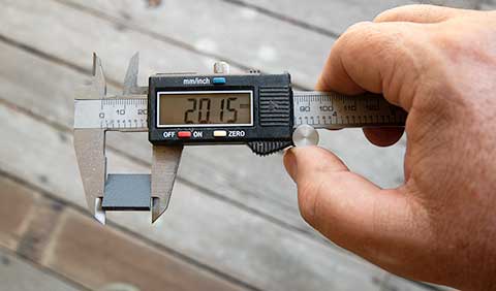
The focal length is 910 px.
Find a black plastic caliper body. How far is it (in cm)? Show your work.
Position in the image: (221, 110)
Endpoints: (148, 107), (292, 114)
Size in pixels = sqrt((292 - 148)^2 + (114 - 107)^2) = 144 px
Physical size ≈ 6.5 cm
Distance from the camera = focal length * physical size / size in pixels = 910 * 6.5 / 144 = 41.1 cm
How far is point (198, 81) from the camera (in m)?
0.412
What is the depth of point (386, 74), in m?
0.375
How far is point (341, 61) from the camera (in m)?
0.397
